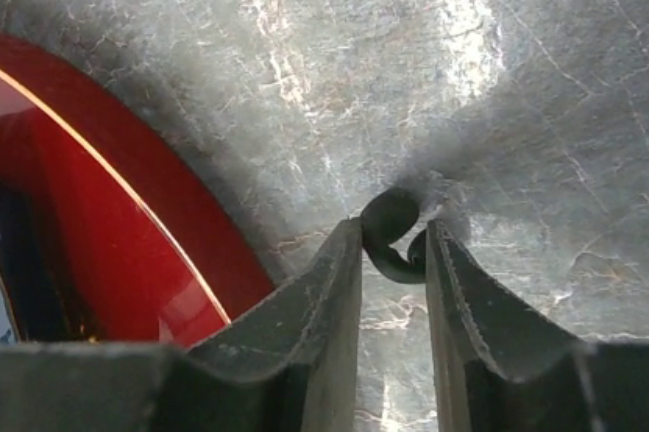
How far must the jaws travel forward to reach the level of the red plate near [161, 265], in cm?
Around 3.3 cm
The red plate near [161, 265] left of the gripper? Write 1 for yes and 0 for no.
1
